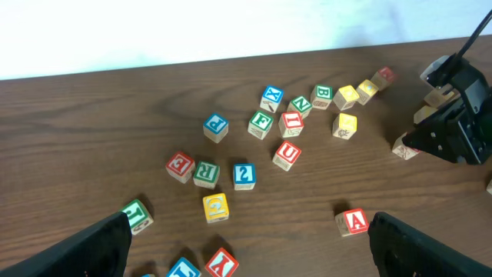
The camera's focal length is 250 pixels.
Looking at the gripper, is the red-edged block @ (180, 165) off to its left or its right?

left

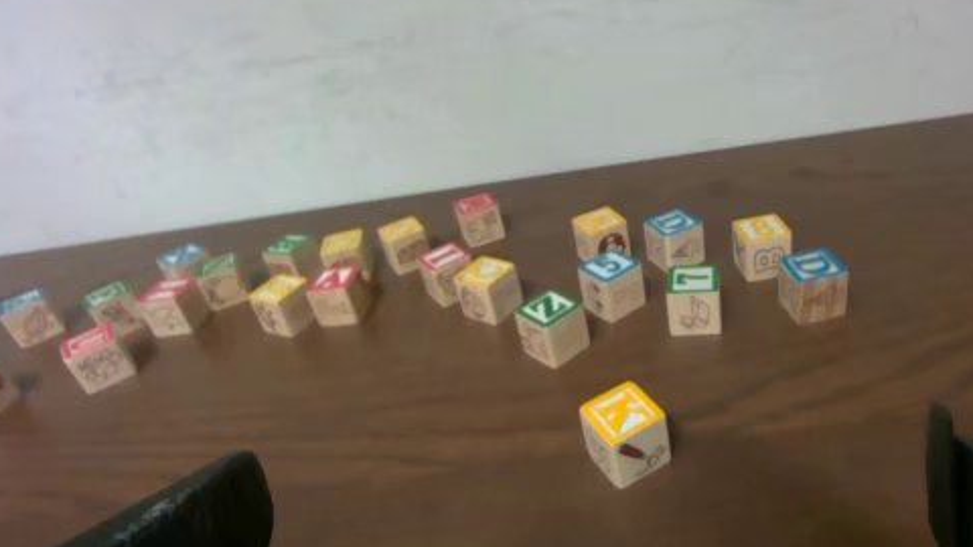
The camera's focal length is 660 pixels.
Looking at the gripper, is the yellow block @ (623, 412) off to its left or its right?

right

